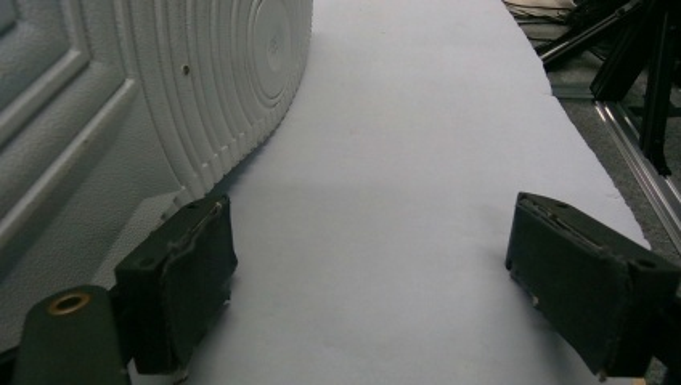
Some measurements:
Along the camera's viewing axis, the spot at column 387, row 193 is 12.2 centimeters out.
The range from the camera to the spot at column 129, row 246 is 7.1 centimeters.
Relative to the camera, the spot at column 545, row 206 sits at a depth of 8.0 centimeters.
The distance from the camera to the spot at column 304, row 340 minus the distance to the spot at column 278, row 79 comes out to -4.4 centimeters.
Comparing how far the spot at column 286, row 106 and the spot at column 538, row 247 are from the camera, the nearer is the spot at column 538, row 247.
